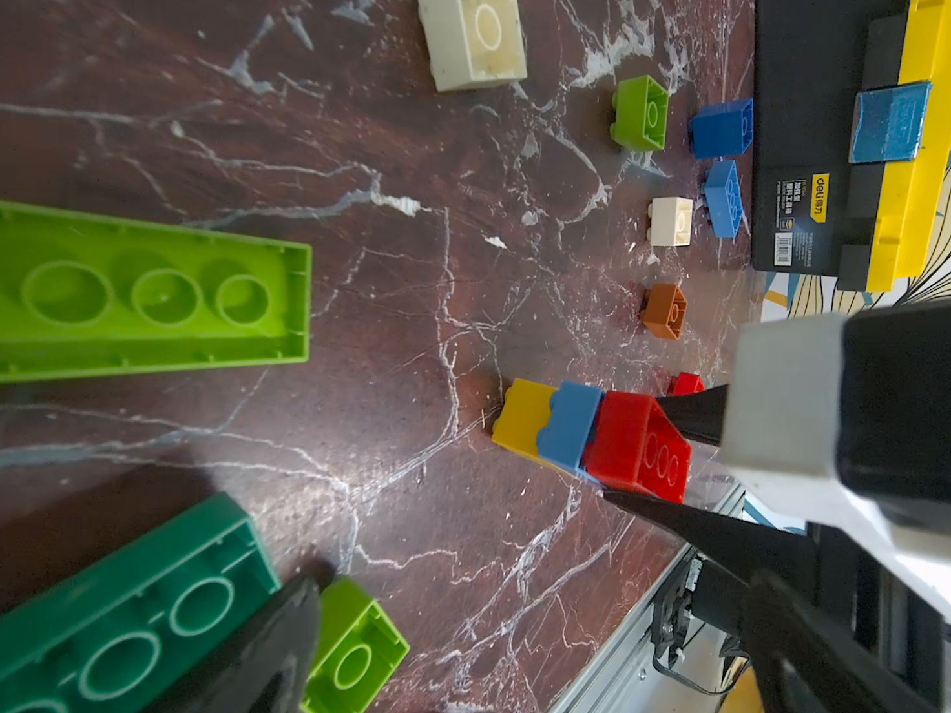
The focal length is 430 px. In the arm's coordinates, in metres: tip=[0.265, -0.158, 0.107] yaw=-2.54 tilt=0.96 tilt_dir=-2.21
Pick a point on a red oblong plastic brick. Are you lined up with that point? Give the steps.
Red oblong plastic brick: pixel (638, 454)
Where the gripper would land, going straight down: (317, 468)
Gap right in the image ~ 0.073 m
Gap up in the image ~ 0.001 m
Image right, in the arm's axes = (cos(yaw), sin(yaw)) = (cos(-2.54), sin(-2.54)) = (-0.824, -0.566)
Image up, in the arm's axes = (-sin(yaw), cos(yaw)) = (0.566, -0.824)
Move = gap right * image right + gap up * image up = 0.073 * (-0.824, -0.566) + 0.001 * (0.566, -0.824) = (-0.060, -0.042) m
New position = tip + move = (0.265, -0.158) + (-0.060, -0.042) = (0.205, -0.200) m
Distance to move = sqrt((-0.060)**2 + (-0.042)**2) = 0.073 m
Lined up (within 0.02 m)? 0.073 >= 0.02, so no
